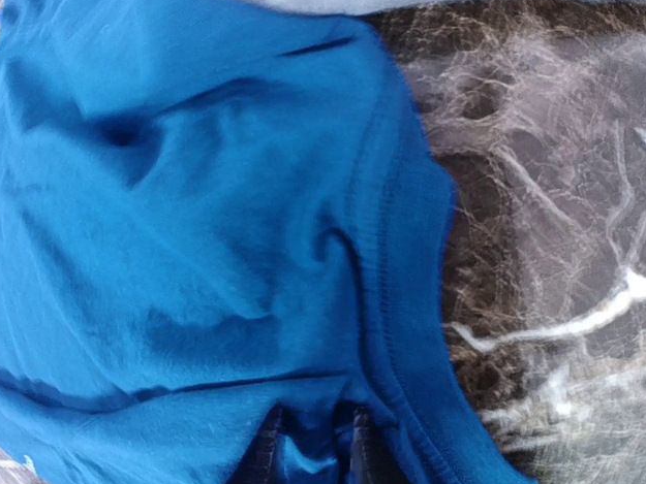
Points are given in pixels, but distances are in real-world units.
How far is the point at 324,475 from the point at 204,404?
0.161 feet

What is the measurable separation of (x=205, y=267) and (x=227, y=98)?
52mm

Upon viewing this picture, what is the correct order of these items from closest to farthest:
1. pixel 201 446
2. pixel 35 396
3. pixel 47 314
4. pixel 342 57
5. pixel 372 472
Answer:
pixel 372 472 → pixel 342 57 → pixel 201 446 → pixel 47 314 → pixel 35 396

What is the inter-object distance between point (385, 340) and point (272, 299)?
35 millimetres

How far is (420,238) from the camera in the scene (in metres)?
0.093

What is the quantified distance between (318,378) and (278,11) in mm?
106

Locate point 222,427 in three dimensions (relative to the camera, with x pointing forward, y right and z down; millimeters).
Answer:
(111, -36, 67)

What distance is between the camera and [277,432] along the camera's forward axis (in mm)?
86

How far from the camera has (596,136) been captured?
0.079m

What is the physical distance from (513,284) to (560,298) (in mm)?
16

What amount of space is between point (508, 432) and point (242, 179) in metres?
0.115

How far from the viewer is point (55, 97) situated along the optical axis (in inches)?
5.20

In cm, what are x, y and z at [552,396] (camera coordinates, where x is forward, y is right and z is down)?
(8.9, 7.3, 4.9)

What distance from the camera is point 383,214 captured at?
9.3 centimetres

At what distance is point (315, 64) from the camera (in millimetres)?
88

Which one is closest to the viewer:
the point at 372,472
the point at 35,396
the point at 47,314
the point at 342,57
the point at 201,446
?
the point at 372,472

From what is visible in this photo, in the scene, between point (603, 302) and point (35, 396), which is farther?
point (35, 396)

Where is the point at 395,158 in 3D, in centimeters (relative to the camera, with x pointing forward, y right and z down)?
(9.0, 1.9, -2.2)

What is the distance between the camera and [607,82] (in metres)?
0.075

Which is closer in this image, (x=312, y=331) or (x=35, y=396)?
(x=312, y=331)

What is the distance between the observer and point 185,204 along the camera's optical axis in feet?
0.312

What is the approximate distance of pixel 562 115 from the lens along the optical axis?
0.268ft
